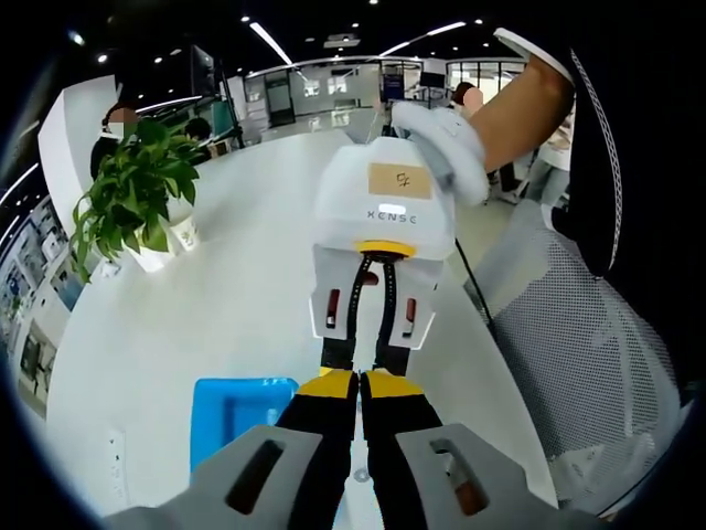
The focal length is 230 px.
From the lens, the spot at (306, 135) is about one thousand three hundred eight millimetres away.
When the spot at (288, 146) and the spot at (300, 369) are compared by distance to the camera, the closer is the spot at (300, 369).
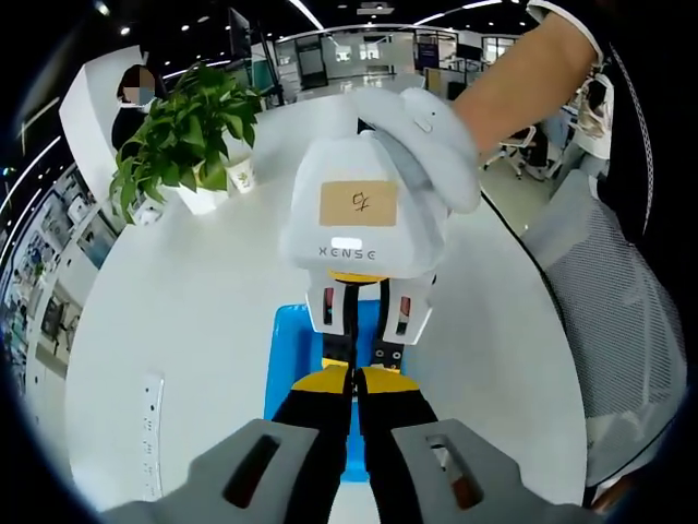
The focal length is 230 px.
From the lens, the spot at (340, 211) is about seventy-three millimetres away.
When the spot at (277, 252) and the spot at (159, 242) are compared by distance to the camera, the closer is the spot at (277, 252).
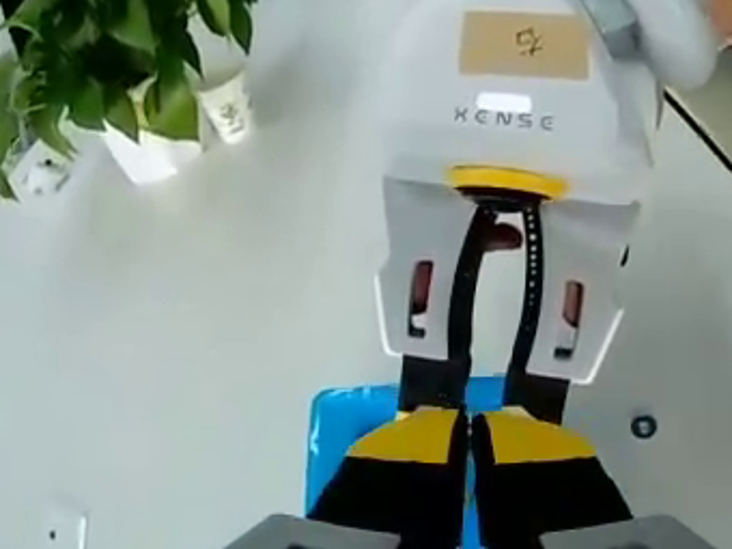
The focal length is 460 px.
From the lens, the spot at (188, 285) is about three hundred eighty-nine millimetres away.
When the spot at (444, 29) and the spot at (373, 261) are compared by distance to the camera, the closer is the spot at (444, 29).
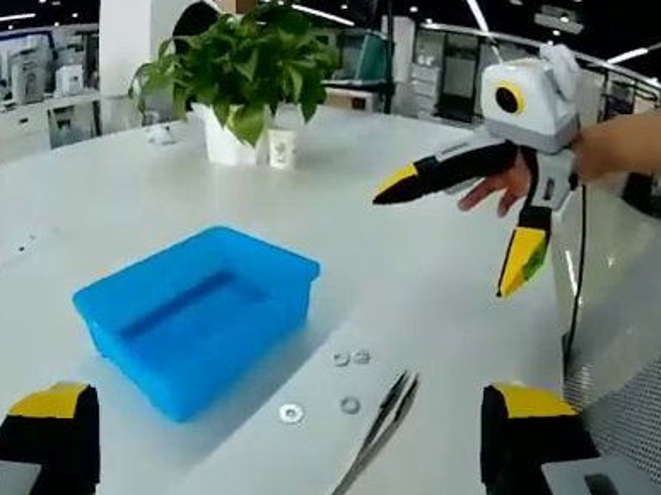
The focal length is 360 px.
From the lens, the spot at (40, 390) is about one hundred eighty-six millimetres away.
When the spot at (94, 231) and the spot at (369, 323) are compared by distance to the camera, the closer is the spot at (369, 323).
